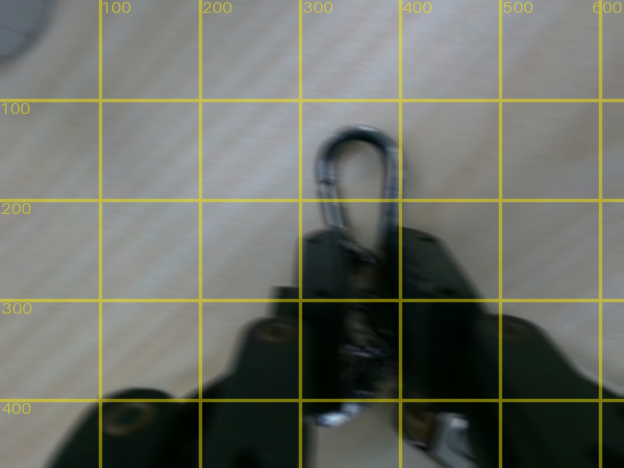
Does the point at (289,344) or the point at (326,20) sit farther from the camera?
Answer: the point at (326,20)
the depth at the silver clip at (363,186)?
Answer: roughly 4.2 in
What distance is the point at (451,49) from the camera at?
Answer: roughly 3.9 in
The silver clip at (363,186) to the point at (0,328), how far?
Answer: roughly 4.7 in
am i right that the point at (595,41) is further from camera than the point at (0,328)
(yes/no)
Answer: no
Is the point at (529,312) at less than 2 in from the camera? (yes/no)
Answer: no
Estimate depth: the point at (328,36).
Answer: roughly 4.1 in
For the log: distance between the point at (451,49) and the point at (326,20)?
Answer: roughly 1.2 in
